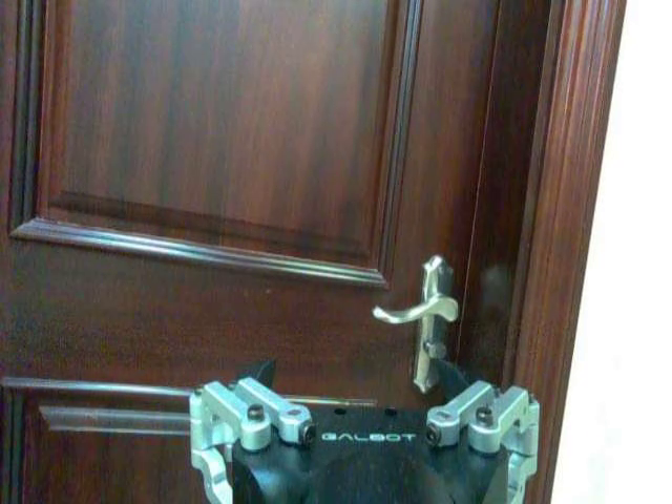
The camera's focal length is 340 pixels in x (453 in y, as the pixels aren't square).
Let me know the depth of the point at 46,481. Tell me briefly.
Close to 44.2 cm.
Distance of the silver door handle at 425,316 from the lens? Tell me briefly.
I'd estimate 50.0 cm.
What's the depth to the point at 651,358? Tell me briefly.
Its depth is about 48.0 cm.
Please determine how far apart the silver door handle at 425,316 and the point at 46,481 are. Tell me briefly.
About 52.9 cm apart.
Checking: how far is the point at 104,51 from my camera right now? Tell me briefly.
Around 41.0 cm.
